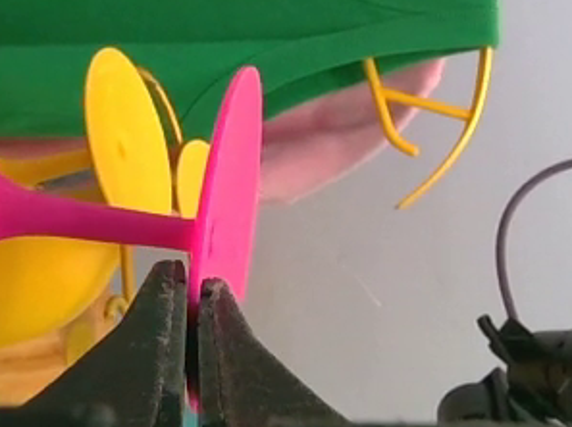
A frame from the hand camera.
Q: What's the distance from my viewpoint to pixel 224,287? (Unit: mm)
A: Roughly 129 millimetres from the viewpoint.
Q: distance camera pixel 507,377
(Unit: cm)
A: Depth: 50.7 centimetres.
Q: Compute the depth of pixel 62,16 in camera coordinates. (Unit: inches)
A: It's about 19.9 inches away.
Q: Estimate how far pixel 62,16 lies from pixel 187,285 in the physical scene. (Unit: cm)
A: Estimated: 42.8 centimetres.
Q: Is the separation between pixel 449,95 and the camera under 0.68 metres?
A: No.
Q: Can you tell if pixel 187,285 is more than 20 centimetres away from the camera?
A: No.
